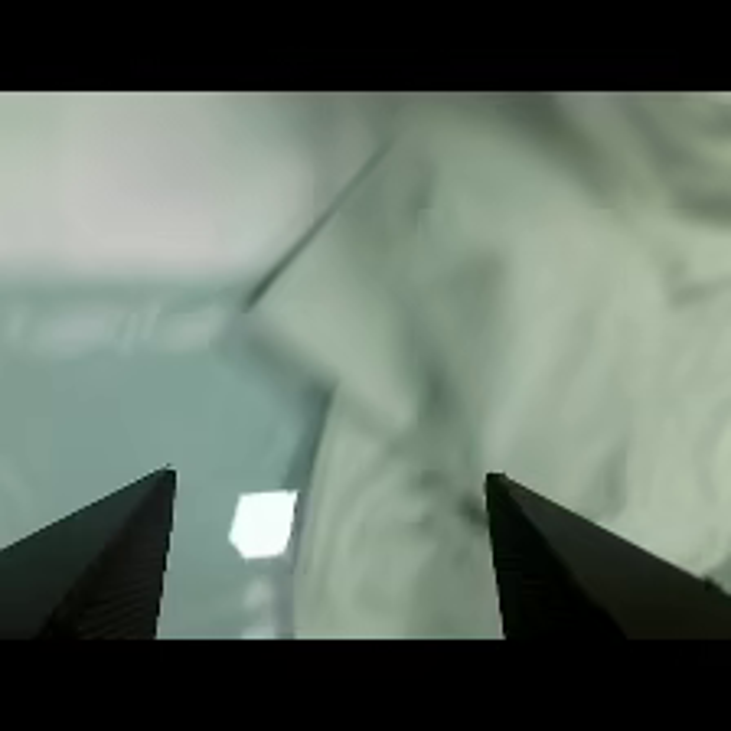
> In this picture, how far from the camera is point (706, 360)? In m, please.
0.37
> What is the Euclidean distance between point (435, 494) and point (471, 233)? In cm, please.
10
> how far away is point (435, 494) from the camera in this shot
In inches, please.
12
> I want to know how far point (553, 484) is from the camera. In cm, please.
34
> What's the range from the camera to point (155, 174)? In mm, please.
229
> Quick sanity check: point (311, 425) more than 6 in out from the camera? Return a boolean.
True
